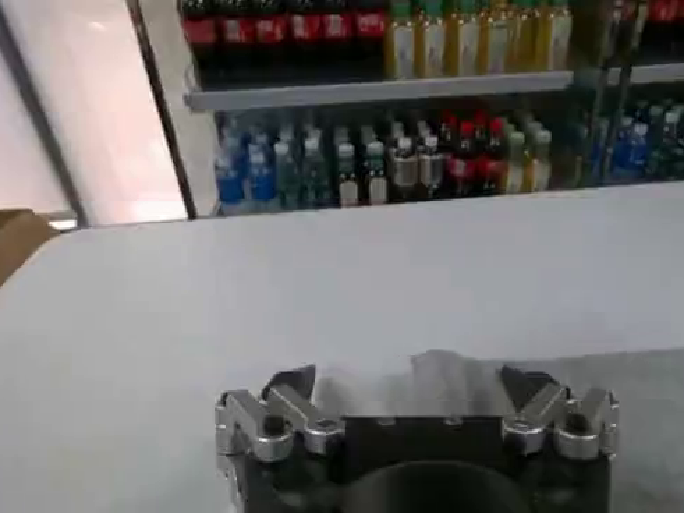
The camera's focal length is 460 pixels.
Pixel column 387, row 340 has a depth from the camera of 0.251 m.
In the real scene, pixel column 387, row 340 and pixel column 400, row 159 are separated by 0.933 m, point to point.
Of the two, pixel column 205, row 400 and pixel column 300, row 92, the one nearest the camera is pixel column 205, row 400.
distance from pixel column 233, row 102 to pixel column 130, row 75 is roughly 0.786 m
